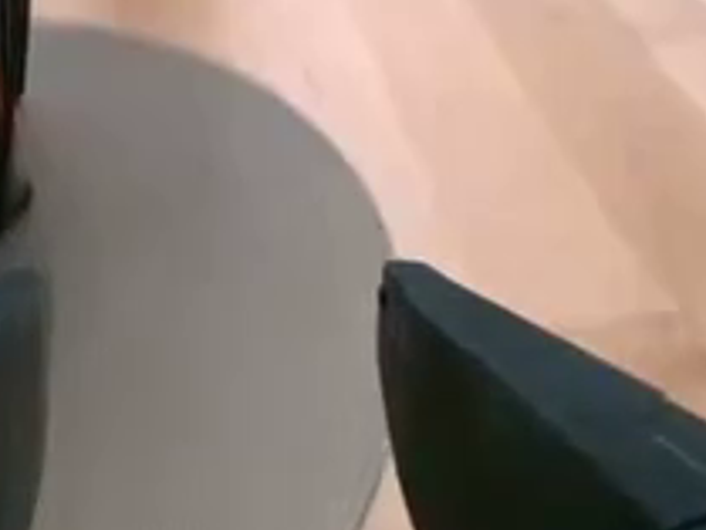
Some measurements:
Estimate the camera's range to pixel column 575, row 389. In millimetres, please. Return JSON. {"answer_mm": 84}
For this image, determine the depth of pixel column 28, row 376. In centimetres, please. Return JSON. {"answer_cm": 8.9}
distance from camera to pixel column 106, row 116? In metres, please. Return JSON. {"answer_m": 0.412}
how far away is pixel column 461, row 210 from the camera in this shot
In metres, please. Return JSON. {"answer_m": 0.364}
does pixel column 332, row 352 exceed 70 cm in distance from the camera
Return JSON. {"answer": false}
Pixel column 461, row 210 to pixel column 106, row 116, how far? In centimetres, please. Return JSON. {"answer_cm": 14.1}
